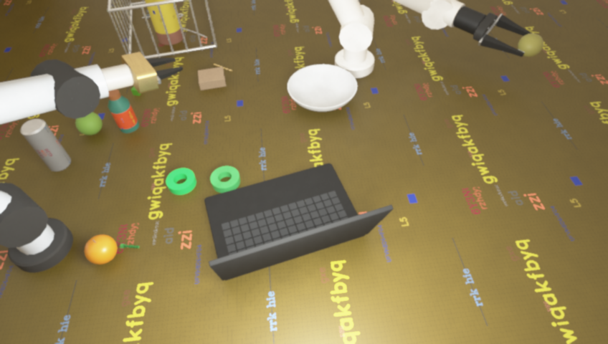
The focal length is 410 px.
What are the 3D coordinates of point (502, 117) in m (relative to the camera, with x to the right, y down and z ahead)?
(0.530, -0.147, 1.088)

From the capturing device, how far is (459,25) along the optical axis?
46.02 inches

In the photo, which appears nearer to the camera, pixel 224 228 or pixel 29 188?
pixel 224 228

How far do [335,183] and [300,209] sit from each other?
0.364ft

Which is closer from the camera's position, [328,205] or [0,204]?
[0,204]

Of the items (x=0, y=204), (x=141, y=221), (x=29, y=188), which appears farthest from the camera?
(x=29, y=188)

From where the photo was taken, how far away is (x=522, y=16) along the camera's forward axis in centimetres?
140.9

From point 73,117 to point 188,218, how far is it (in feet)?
1.007

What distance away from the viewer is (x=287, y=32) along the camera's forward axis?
4.543ft

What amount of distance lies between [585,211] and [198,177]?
87.8 centimetres

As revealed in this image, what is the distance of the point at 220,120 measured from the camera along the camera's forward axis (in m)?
1.112

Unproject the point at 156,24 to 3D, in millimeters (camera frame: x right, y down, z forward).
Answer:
(-473, -473, 1305)

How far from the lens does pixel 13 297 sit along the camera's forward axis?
79.9 centimetres

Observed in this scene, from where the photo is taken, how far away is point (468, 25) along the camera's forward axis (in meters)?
1.151

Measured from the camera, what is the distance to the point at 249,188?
94.2 cm

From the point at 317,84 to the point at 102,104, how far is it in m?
0.623

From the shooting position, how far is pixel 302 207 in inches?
35.51

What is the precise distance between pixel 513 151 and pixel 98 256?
0.973 meters

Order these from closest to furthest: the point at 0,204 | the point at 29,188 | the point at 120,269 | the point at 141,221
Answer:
1. the point at 0,204
2. the point at 120,269
3. the point at 141,221
4. the point at 29,188

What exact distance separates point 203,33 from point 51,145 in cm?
65.7

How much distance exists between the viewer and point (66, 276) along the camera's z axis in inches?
32.49

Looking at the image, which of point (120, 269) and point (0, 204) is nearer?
point (0, 204)

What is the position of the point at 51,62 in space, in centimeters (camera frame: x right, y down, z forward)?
(-49.5, -21.4, 79.6)
